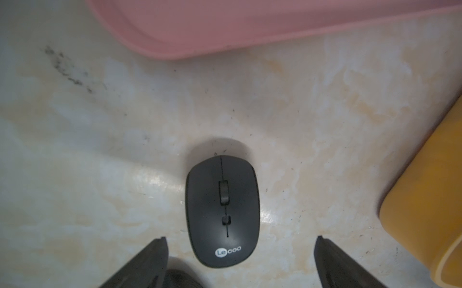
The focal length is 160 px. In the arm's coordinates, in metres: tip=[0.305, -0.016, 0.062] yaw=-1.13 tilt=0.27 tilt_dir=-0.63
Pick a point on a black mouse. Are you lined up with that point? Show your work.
Black mouse: pixel (222, 186)
Going straight down, the gripper lands at: (227, 210)
Offset right in the image ≈ -0.003 m
Offset up in the image ≈ 0.018 m
Image right, in the arm's axes = (cos(yaw), sin(yaw)) = (cos(-1.13), sin(-1.13)) = (0.427, -0.904)
Image up, in the arm's axes = (-sin(yaw), cos(yaw)) = (0.904, 0.427)
Move = offset right × image right + offset up × image up = -0.003 × (0.427, -0.904) + 0.018 × (0.904, 0.427) = (0.015, 0.010) m
Target = tip + move = (0.305, -0.016) + (0.015, 0.010) = (0.320, -0.006) m
Distance to move = √(0.015² + 0.010²) = 0.018 m
Lined up (within 0.02 m)? 0.018 < 0.02, so yes
